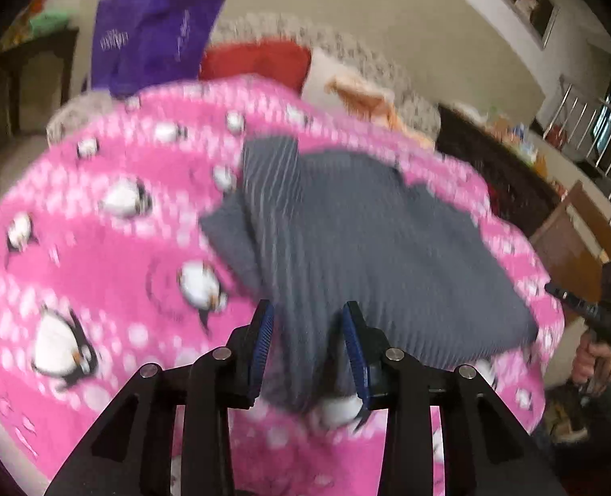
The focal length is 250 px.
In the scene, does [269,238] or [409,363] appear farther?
[269,238]

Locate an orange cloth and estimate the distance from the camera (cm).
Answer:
(363,100), 75.7 cm

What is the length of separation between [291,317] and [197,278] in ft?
0.26

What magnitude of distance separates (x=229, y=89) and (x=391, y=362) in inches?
18.00

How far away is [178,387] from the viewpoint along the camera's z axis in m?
0.06

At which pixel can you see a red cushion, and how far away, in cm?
(255, 64), 69.1 cm

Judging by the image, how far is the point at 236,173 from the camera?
10.83 inches

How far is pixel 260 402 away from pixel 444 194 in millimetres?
511

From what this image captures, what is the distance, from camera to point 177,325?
0.463 feet

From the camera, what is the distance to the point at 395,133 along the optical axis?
65.0cm

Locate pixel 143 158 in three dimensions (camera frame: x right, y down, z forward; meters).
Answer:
(-0.182, -0.100, 0.222)

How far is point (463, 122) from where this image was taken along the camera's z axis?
1.06m

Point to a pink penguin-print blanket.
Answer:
[90,248]

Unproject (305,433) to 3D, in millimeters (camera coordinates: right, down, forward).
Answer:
(0, 117, 125)

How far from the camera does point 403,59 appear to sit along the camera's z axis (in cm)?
101.1

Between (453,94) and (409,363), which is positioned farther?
(453,94)

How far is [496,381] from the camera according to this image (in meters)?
0.20

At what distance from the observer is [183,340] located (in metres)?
0.14

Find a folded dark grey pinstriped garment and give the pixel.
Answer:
(371, 244)

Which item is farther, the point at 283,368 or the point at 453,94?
the point at 453,94

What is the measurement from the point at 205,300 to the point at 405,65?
1524 millimetres
